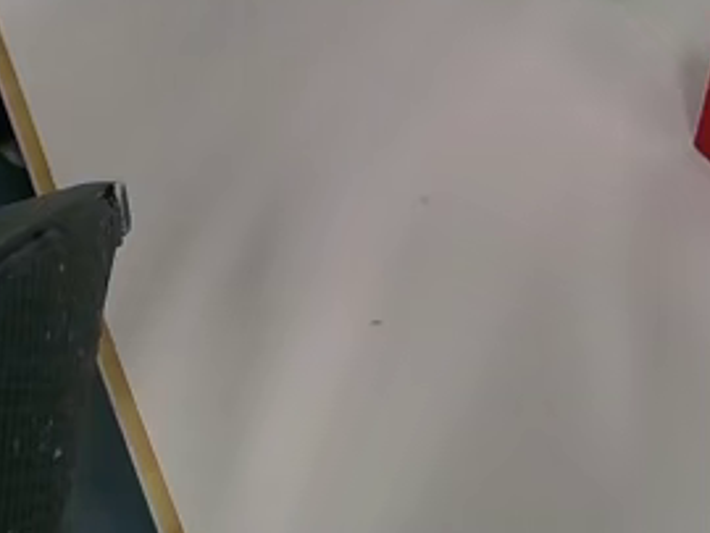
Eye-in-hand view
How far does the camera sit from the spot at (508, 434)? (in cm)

19.5 centimetres

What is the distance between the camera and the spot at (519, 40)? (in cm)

27.5 centimetres

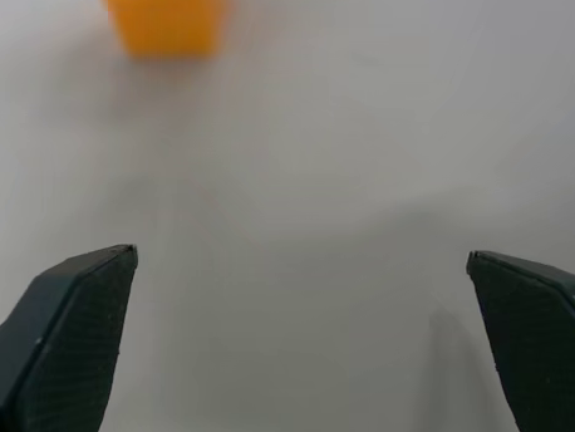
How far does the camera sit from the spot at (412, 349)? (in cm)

10.8 centimetres

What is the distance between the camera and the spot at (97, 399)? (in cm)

7.7 centimetres

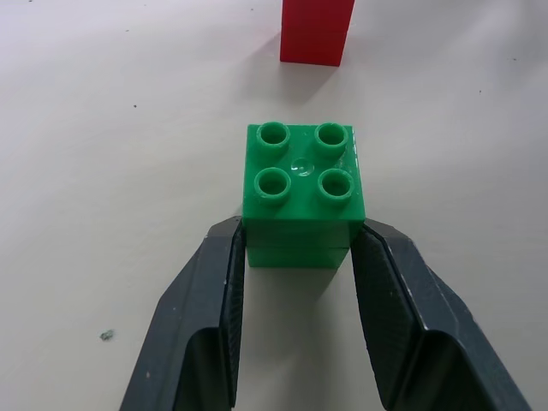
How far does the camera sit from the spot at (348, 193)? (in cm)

8.0 centimetres

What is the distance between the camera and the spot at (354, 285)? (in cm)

10.8 centimetres

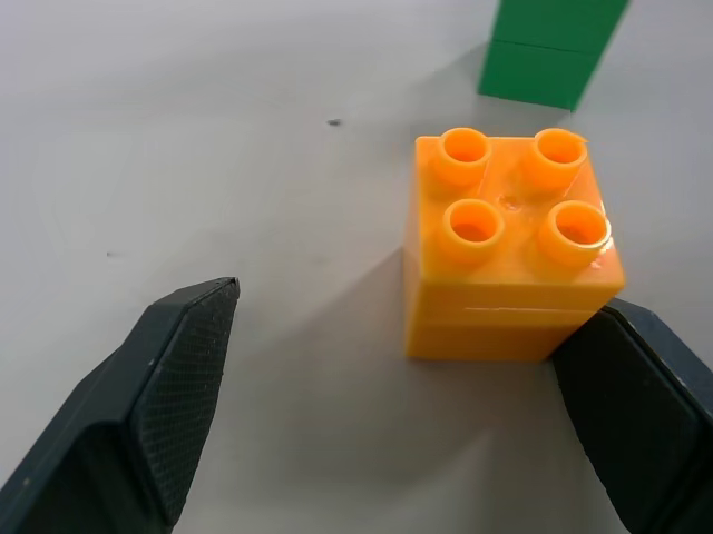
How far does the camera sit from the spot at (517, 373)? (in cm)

9.5 centimetres

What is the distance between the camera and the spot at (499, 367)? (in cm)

9.5 centimetres

